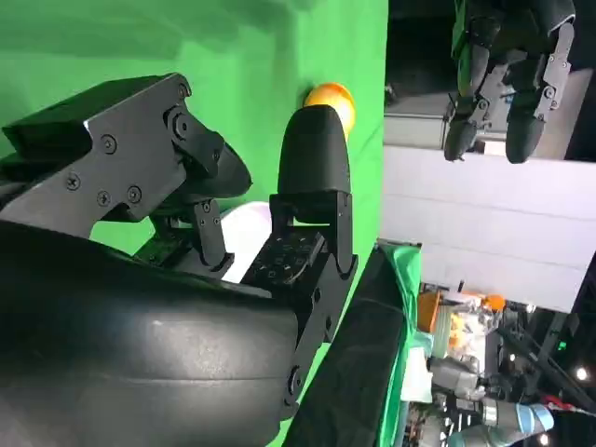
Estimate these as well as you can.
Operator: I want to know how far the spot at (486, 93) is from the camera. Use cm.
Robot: Around 28.5 centimetres
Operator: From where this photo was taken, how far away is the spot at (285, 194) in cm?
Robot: Around 12.5 centimetres
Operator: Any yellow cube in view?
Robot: No
